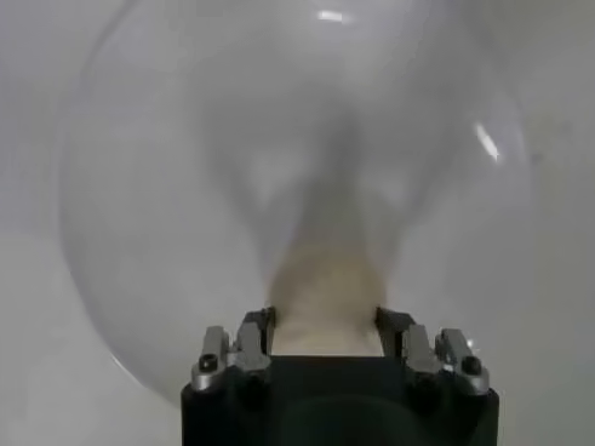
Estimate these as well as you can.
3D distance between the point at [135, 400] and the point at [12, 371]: 8 centimetres
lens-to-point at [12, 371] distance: 26 centimetres
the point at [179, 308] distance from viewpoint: 27 centimetres
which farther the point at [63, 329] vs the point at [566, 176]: the point at [566, 176]
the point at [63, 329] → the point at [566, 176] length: 38 centimetres
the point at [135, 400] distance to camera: 28 centimetres
